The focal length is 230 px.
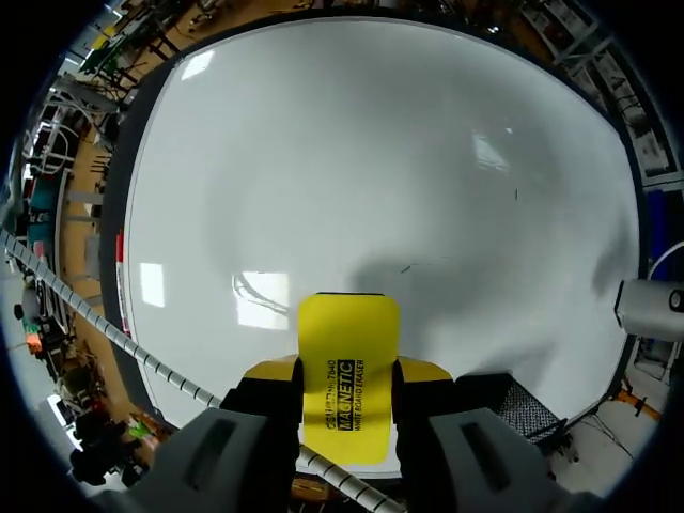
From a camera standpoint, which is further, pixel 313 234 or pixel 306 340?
pixel 313 234

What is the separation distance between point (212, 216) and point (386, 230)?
0.155 m

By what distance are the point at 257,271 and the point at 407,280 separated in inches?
4.81

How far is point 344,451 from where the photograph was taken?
0.284 feet

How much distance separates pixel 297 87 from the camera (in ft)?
0.546

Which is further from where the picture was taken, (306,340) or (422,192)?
(422,192)

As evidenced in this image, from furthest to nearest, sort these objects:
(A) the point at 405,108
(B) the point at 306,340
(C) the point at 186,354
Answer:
(C) the point at 186,354 > (A) the point at 405,108 > (B) the point at 306,340

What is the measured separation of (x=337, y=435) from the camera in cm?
8.8

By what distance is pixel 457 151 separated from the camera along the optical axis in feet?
0.531

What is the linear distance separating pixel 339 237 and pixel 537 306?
20.6cm

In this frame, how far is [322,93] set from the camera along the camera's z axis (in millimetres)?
166

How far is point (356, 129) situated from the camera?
16.6 centimetres

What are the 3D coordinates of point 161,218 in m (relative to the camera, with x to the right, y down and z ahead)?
(-0.203, -0.047, 0.181)

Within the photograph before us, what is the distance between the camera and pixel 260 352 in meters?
0.180

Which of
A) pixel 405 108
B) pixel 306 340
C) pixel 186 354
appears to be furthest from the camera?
pixel 186 354

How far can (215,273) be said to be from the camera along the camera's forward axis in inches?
7.06

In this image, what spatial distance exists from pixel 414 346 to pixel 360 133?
184 millimetres

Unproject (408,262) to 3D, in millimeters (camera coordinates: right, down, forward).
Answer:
(47, 0, 170)

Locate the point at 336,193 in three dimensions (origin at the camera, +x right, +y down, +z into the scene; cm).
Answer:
(-0.9, -5.3, 17.0)

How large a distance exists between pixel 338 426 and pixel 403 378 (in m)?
0.045

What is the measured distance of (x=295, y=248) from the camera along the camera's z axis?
0.571 ft

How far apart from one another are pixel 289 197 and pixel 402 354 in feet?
0.522
